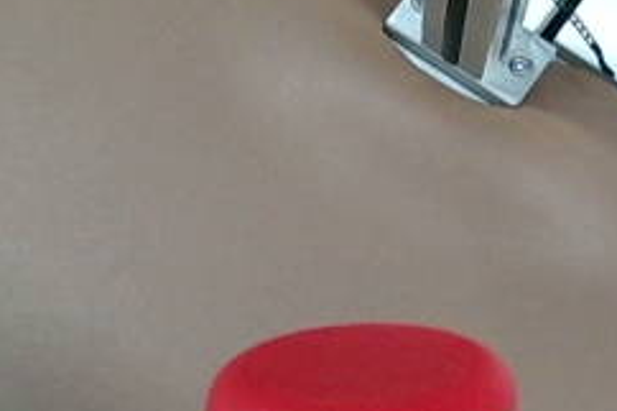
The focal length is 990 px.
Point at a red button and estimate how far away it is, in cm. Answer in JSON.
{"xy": [358, 409], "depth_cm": 12.3}
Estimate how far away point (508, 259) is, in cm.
48.2
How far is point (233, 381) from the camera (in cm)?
13.2
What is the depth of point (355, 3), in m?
0.509
